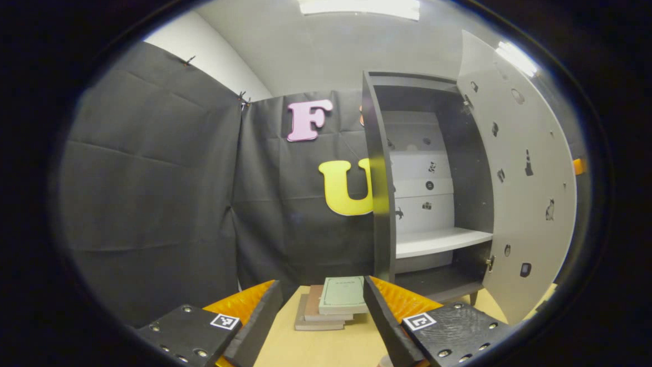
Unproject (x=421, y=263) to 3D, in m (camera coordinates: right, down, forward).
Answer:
(0.421, 0.388, 0.625)

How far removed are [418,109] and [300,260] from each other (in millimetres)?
1096

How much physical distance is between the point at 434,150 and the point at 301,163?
70.4 centimetres

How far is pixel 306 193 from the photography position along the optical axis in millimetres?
942

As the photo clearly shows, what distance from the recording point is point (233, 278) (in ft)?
2.59

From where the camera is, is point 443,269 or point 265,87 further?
point 265,87

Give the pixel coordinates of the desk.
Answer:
(312, 358)

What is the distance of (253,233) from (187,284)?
514mm

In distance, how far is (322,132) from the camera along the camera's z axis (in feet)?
3.38

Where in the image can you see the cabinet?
[379, 174]

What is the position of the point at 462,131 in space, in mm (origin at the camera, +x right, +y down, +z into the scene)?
(555, -247, 536)

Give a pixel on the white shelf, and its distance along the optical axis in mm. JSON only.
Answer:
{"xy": [440, 240], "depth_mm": 462}

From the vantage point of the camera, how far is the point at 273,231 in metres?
0.92

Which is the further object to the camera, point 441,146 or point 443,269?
point 441,146

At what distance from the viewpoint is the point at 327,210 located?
0.91 metres

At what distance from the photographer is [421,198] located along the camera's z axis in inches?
27.34

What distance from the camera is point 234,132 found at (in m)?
1.05

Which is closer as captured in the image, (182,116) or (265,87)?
(182,116)

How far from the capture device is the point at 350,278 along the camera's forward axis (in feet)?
2.28

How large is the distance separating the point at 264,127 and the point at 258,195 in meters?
0.51
